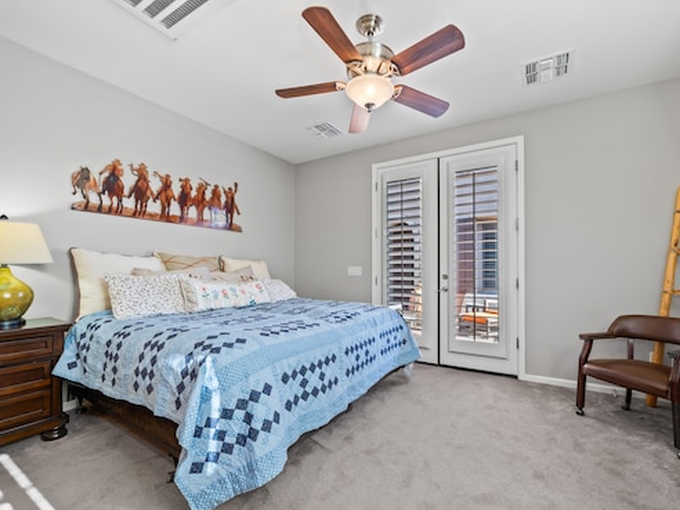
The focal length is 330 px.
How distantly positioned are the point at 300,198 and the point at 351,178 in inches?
36.3

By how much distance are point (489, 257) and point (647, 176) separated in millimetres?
1459

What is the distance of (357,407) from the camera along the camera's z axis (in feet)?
8.48

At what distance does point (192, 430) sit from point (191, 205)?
2.78 meters

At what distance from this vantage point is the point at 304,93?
2.25 m

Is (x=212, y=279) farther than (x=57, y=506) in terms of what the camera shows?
Yes

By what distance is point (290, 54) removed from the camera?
8.37ft

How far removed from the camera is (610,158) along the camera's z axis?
2.79 meters

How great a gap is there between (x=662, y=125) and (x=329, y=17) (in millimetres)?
2904

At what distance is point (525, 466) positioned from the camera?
1.71 meters

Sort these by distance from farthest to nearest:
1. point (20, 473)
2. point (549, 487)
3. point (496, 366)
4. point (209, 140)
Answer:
point (209, 140)
point (496, 366)
point (20, 473)
point (549, 487)

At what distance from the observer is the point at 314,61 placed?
2.61 meters

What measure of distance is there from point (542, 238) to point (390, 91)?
2118 mm

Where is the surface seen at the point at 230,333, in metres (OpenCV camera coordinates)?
(-0.58, 0.43, 1.85)

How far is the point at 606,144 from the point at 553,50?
1.08 meters

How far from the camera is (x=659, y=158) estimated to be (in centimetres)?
257

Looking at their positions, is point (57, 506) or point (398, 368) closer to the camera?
point (57, 506)

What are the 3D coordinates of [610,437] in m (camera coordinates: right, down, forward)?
(1.76, 1.19, 1.94)

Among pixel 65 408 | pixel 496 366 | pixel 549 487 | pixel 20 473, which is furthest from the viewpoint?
pixel 496 366

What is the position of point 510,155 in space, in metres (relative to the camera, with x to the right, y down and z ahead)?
(1.77, -1.01, 3.28)

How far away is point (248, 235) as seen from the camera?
4.36 metres

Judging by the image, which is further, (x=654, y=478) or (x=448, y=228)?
(x=448, y=228)

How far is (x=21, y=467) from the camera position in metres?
1.95
